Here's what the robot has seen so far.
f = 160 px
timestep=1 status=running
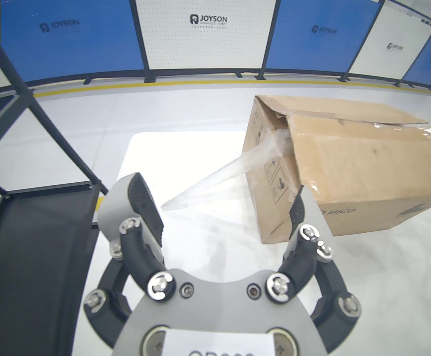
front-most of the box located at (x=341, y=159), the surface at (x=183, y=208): The box located at (x=341, y=159).
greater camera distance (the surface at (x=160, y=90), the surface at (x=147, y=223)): The surface at (x=160, y=90).
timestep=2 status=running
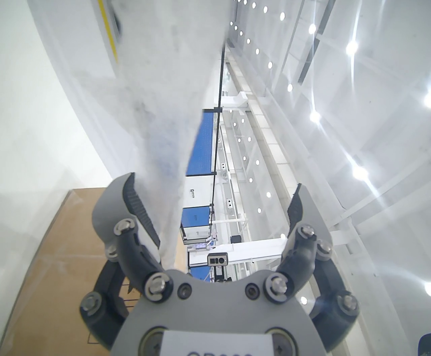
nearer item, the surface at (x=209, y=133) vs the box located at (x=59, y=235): The box located at (x=59, y=235).
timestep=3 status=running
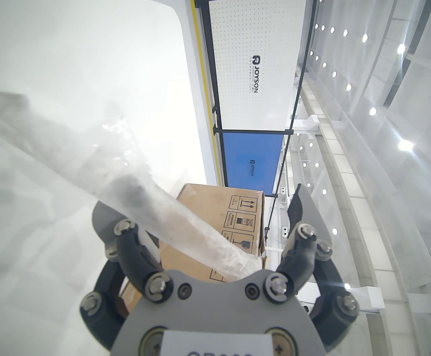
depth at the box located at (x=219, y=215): 28cm.
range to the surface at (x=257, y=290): 6cm.
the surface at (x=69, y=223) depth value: 13cm.
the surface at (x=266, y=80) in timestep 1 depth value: 205cm.
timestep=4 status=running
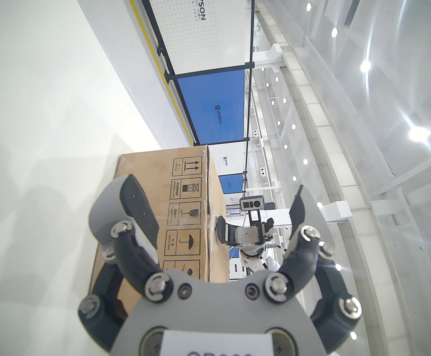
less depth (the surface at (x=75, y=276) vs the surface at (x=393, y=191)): The surface at (x=75, y=276).
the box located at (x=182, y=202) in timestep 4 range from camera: 23cm.
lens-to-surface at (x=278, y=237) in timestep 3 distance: 652cm.
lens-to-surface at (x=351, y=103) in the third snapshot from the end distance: 362cm.
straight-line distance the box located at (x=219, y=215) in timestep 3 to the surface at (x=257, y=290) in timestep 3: 22cm.
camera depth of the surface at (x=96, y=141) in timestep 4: 24cm.
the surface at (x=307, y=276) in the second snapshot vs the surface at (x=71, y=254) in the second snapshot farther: The surface at (x=71, y=254) in the second snapshot.
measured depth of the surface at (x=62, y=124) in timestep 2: 25cm.
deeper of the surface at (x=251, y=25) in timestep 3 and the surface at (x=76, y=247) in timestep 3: The surface at (x=251, y=25) in timestep 3.
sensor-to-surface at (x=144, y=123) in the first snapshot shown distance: 143cm.
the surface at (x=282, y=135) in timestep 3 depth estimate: 226cm.
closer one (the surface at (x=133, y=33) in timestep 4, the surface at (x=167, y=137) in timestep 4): The surface at (x=133, y=33) in timestep 4.
